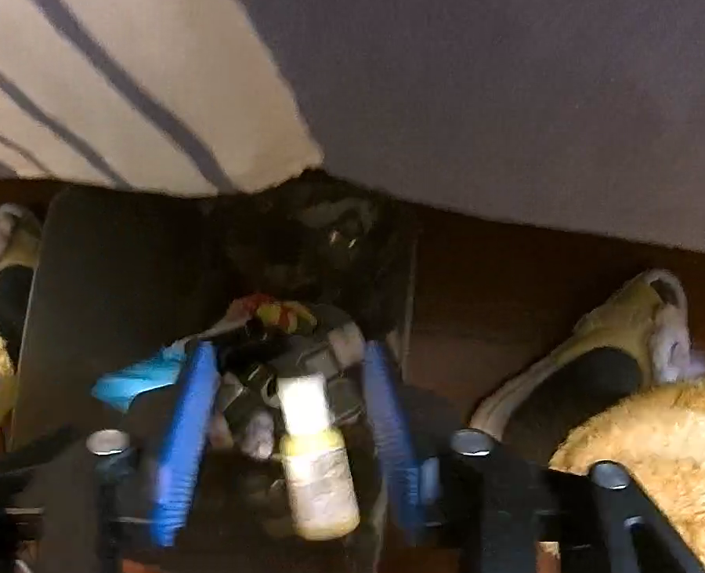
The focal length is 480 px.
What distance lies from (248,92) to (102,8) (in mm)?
50

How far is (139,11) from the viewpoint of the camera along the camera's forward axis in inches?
3.49

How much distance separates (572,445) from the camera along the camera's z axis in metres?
0.275

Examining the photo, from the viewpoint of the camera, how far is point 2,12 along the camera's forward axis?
0.275 feet

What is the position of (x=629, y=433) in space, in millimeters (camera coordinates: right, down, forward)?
(165, 89, 243)

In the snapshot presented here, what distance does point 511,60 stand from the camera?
0.309ft

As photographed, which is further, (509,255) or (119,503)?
(509,255)

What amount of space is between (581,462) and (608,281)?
20.4 centimetres

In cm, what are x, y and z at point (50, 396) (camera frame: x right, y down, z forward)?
(-17.2, 6.9, 23.7)

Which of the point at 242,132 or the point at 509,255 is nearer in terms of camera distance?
the point at 242,132

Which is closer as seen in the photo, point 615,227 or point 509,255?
point 615,227

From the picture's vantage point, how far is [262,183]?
0.203 m

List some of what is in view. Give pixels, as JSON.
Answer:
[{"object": "loose dropping bottle", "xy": [317, 465]}]

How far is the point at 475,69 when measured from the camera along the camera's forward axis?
10.0 cm

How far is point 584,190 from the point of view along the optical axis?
0.152 metres

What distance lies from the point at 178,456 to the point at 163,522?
1.6 cm

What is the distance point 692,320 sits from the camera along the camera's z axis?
383mm

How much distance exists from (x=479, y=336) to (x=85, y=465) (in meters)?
0.374
